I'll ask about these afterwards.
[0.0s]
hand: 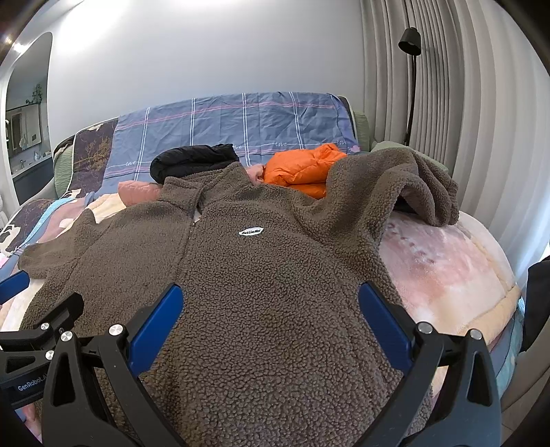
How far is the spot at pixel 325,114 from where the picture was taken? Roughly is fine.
~1126 mm.
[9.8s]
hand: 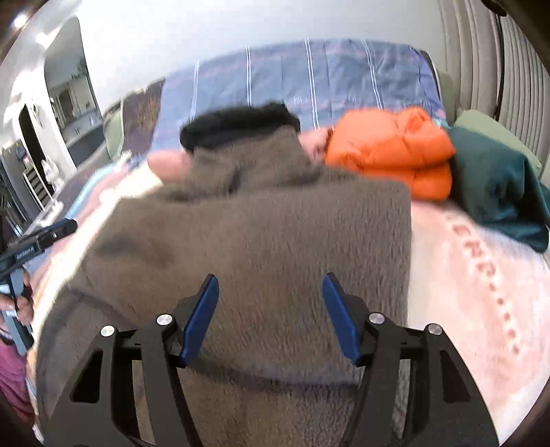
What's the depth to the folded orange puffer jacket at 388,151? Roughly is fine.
~260 mm.
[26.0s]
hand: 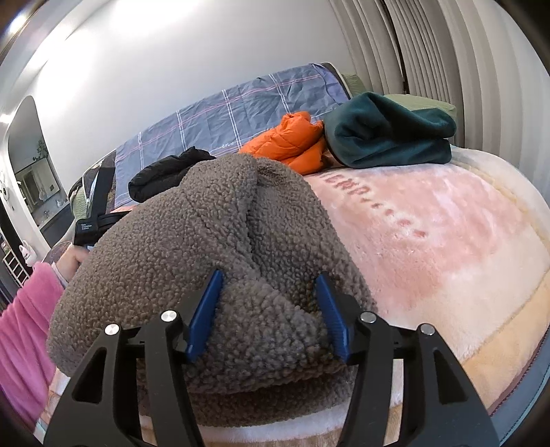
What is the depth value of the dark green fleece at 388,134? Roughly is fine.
~278 mm.
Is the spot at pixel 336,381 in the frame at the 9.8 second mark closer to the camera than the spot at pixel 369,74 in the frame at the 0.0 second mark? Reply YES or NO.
YES.
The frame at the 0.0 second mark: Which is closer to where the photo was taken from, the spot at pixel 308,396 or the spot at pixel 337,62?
The spot at pixel 308,396.
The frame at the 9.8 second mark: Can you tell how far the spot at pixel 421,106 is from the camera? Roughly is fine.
~684 mm.
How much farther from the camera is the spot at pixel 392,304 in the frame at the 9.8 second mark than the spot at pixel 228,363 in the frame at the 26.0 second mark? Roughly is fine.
66 mm.
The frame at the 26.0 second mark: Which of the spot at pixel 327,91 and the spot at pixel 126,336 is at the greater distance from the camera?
The spot at pixel 327,91.
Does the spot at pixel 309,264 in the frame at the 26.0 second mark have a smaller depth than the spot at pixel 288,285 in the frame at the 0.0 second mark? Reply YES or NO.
YES.
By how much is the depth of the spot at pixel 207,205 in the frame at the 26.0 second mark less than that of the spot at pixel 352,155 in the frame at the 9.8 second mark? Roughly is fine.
152 mm.
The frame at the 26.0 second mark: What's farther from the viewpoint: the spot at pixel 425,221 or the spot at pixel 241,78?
The spot at pixel 241,78.
